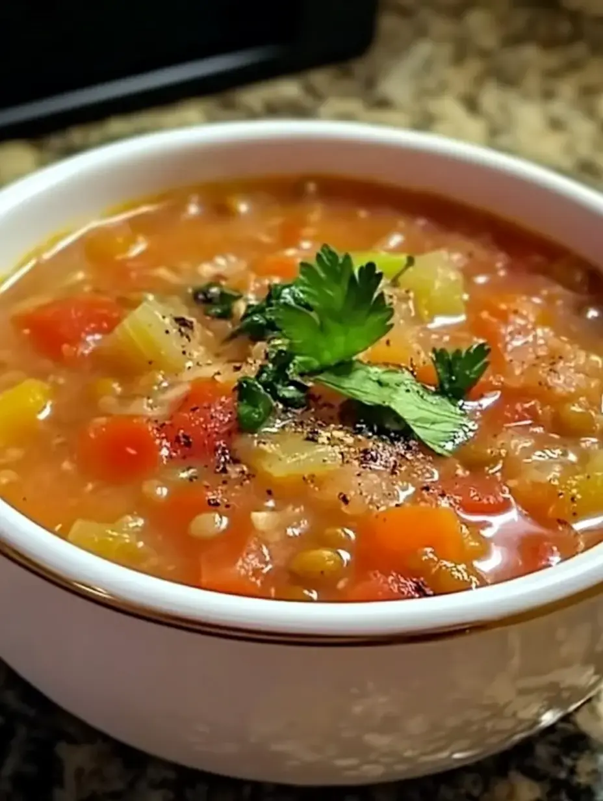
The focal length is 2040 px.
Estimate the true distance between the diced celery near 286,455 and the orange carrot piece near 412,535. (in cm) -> 3
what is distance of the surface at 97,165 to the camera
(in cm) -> 43
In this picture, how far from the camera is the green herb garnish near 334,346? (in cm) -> 39
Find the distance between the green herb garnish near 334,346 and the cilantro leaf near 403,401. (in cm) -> 2
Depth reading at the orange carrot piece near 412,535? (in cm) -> 36
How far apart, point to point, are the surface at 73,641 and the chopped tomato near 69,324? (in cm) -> 9
